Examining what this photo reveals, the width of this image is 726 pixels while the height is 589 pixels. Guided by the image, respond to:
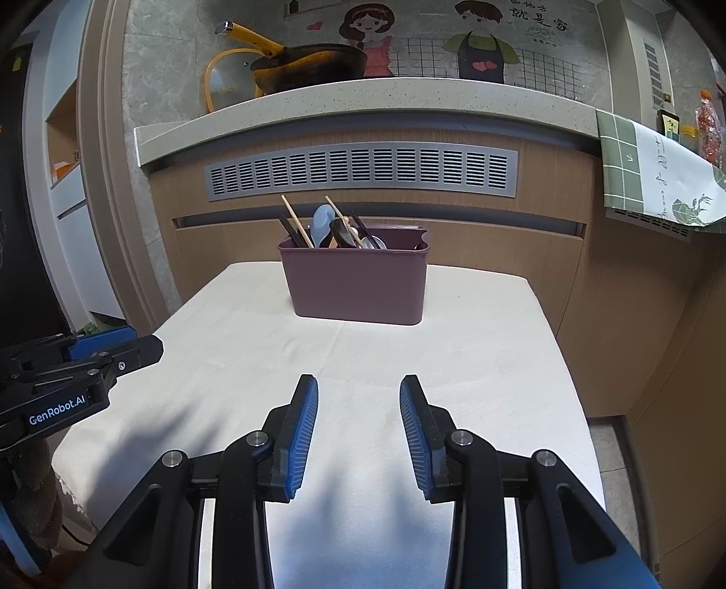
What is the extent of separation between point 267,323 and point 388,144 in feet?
1.085

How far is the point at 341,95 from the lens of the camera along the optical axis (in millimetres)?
372

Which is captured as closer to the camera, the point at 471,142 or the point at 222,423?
the point at 222,423

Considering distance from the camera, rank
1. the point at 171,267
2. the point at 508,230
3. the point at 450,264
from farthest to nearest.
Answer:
1. the point at 171,267
2. the point at 450,264
3. the point at 508,230

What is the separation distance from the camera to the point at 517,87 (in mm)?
304

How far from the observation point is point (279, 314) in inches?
16.07

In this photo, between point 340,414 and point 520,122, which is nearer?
point 340,414

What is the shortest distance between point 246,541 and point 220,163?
607 mm

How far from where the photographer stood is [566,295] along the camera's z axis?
46.1 cm

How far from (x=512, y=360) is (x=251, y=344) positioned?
320 millimetres

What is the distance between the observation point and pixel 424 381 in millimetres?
282

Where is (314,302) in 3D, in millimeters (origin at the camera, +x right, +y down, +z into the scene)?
(-64, 10, 381)

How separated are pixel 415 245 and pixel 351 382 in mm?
198

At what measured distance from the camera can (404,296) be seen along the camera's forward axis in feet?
1.139

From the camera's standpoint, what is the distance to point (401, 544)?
14.4 cm

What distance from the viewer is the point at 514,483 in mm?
59

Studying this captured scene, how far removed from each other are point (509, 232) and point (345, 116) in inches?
13.13

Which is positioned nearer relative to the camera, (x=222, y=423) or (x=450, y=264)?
(x=222, y=423)

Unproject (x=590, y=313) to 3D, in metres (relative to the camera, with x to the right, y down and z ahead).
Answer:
(0.469, 0.033, 0.462)

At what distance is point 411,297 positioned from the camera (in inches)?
13.61

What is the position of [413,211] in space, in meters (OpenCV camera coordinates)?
(0.085, -0.140, 0.473)

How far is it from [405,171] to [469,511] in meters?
0.462

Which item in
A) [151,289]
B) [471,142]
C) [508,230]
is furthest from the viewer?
[151,289]
